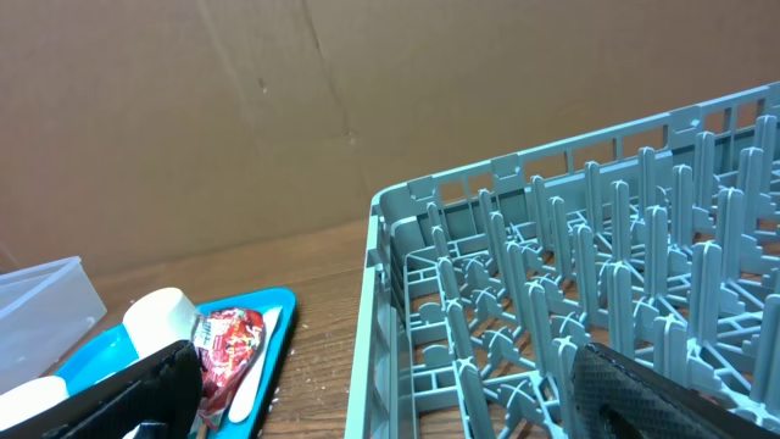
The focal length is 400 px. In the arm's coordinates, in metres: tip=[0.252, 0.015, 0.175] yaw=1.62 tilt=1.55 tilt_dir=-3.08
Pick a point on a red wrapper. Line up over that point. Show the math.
Red wrapper: pixel (228, 339)
Where the gripper would land: below the picture
Gap right in the picture ≈ -0.208 m
Gap up in the picture ≈ 0.225 m
Picture right, in the arm's axes = (cos(yaw), sin(yaw)) = (cos(1.62), sin(1.62)) = (-0.049, 0.999)
Picture up, in the arm's axes = (-sin(yaw), cos(yaw)) = (-0.999, -0.049)
Move = gap right · picture right + gap up · picture up = -0.208 · (-0.049, 0.999) + 0.225 · (-0.999, -0.049) = (-0.215, -0.219) m
Goal = tip + move = (0.252, 0.015) + (-0.215, -0.219) = (0.037, -0.204) m
Length of the move = √((-0.215)² + (-0.219)²) = 0.307 m
Lined up to begin with (within 0.02 m)? 0.307 ≥ 0.02, so no
